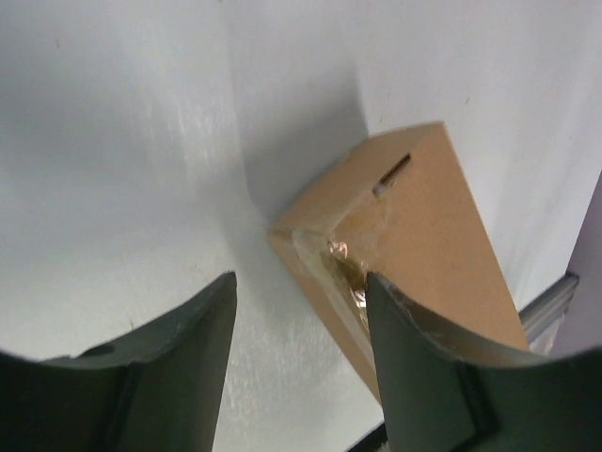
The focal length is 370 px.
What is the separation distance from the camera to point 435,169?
0.17m

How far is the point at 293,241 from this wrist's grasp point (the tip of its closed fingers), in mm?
19

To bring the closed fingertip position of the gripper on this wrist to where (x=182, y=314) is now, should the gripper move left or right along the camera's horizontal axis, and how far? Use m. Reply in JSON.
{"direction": "left", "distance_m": 0.031}

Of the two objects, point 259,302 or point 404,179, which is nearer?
point 404,179

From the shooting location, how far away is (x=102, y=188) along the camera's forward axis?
0.14m

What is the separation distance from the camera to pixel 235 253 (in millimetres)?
188

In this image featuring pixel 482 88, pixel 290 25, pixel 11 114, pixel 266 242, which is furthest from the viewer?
pixel 482 88

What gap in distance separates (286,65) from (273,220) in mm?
76

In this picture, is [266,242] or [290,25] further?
[266,242]

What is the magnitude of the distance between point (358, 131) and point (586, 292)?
2.247ft

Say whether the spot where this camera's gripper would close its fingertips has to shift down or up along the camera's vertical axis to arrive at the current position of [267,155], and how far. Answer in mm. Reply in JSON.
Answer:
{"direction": "up", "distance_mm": 55}

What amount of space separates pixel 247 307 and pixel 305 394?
0.356 ft

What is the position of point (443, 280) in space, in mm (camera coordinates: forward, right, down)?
(185, 69, 24)

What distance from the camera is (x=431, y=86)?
9.04 inches

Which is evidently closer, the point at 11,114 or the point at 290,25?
the point at 11,114

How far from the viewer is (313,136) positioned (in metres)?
0.19

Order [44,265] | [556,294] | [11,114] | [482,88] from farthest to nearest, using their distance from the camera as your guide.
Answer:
[556,294]
[482,88]
[44,265]
[11,114]

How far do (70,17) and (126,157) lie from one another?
0.05m

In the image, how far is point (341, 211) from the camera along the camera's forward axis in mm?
148

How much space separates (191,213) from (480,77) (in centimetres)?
22.3

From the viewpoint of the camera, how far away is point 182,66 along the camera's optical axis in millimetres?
140

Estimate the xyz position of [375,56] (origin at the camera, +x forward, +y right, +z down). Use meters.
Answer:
(0.194, 0.037, -0.094)

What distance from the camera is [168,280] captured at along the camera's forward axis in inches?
6.73

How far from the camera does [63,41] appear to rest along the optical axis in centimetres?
11.6

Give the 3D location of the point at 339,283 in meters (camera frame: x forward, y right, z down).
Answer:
(0.153, 0.014, 0.022)

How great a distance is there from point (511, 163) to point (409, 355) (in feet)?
1.05

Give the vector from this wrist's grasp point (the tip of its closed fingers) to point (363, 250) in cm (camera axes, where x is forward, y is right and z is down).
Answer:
(0.2, 2.6, -1.0)
